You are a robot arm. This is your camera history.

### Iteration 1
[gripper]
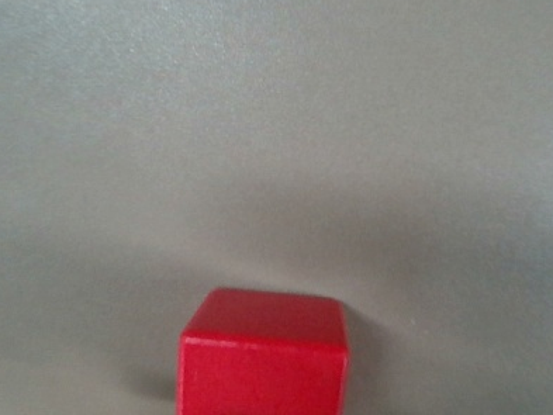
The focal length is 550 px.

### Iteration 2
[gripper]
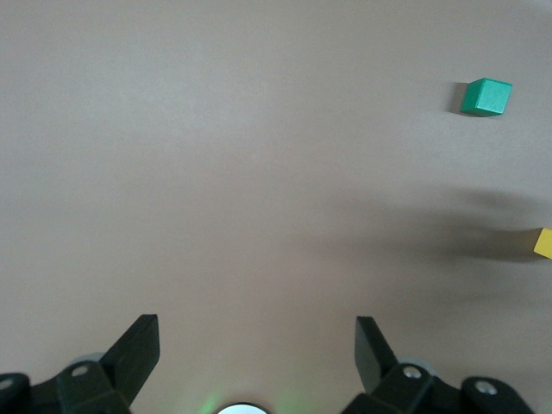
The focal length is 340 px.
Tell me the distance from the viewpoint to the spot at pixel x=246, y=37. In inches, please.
22.8 inches
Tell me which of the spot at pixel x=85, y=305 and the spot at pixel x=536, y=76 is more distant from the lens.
The spot at pixel x=85, y=305
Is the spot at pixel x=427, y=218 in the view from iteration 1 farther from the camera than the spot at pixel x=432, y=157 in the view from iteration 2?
No
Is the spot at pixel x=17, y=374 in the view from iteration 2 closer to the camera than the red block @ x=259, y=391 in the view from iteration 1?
Yes
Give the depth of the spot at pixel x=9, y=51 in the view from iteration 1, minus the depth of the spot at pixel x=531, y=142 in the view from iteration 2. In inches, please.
-15.9 inches
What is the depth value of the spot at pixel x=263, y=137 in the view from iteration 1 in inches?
7.7 inches
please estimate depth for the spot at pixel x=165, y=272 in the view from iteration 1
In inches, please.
8.0 inches
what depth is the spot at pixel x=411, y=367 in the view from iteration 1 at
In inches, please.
7.9 inches
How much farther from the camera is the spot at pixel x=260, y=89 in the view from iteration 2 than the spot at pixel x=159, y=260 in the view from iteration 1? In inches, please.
15.4 inches
